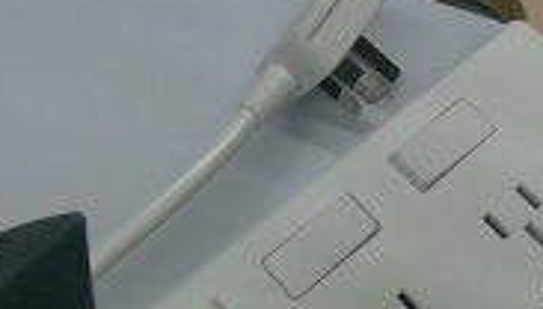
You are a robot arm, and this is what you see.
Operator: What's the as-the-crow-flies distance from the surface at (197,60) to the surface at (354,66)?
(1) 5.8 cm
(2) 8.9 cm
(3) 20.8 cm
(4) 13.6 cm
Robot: 1
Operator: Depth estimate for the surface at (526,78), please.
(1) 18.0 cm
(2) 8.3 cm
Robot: 1
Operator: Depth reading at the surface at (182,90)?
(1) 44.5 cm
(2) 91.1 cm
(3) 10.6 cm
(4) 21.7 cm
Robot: 4
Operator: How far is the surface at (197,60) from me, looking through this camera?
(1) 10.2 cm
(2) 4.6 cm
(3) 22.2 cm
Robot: 3
